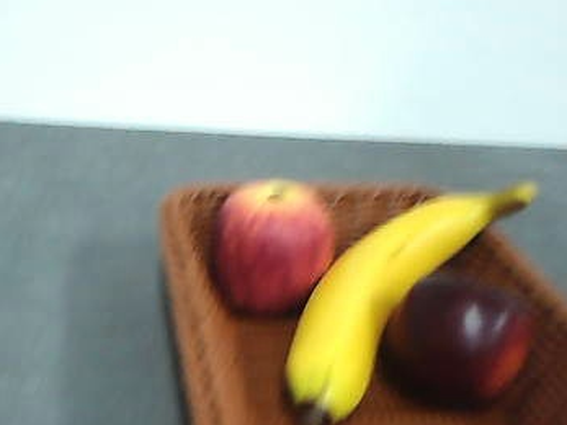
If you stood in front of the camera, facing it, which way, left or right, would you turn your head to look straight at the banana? Left.
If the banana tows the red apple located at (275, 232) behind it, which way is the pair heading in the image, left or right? Right.
